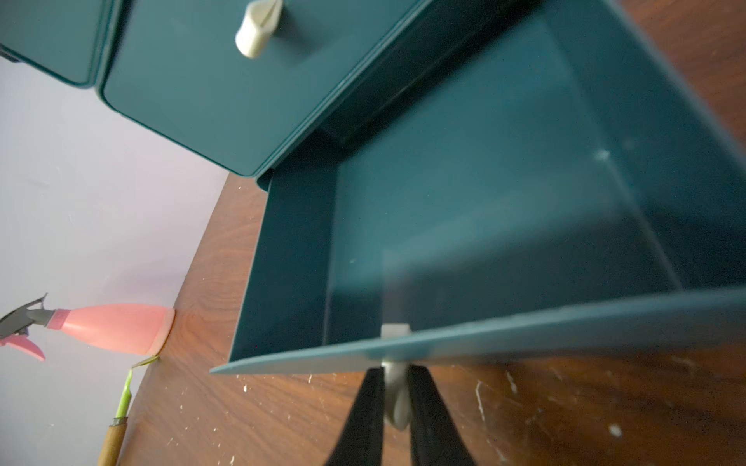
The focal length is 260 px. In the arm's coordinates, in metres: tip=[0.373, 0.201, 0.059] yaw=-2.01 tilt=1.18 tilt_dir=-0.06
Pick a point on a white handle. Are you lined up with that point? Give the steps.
White handle: pixel (257, 28)
Going straight down, the gripper lands at: (438, 390)
Error right in the picture ≈ 0.009 m (measured parallel to the ground, though from here the point appears left of the landing spot)
Error up in the picture ≈ 0.099 m
Picture right, in the arm's axes = (cos(yaw), sin(yaw)) = (cos(-2.01), sin(-2.01)) = (-0.425, -0.905)
Picture up, in the arm's axes = (-sin(yaw), cos(yaw)) = (0.905, -0.425)
Move = error right * picture right + error up * picture up = 0.009 * (-0.425, -0.905) + 0.099 * (0.905, -0.425) = (0.086, -0.050) m
Goal = tip + move = (0.373, 0.201) + (0.086, -0.050) = (0.459, 0.151) m
Length of the move = sqrt(0.086^2 + (-0.050)^2) = 0.099 m
Lined up (within 0.02 m)? 0.099 >= 0.02, so no
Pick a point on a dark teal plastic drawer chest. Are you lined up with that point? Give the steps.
Dark teal plastic drawer chest: pixel (498, 172)
Going straight down, the gripper lands at: (438, 390)
Error right in the picture ≈ 0.052 m
Error up in the picture ≈ 0.080 m
Picture right, in the arm's axes = (cos(yaw), sin(yaw)) = (cos(-2.01), sin(-2.01)) = (-0.425, -0.905)
Picture up, in the arm's axes = (-sin(yaw), cos(yaw)) = (0.905, -0.425)
Move = error right * picture right + error up * picture up = 0.052 * (-0.425, -0.905) + 0.080 * (0.905, -0.425) = (0.050, -0.081) m
Goal = tip + move = (0.373, 0.201) + (0.050, -0.081) = (0.423, 0.120) m
Length of the move = sqrt(0.050^2 + (-0.081)^2) = 0.095 m
Lined up (within 0.02 m)? 0.095 >= 0.02, so no
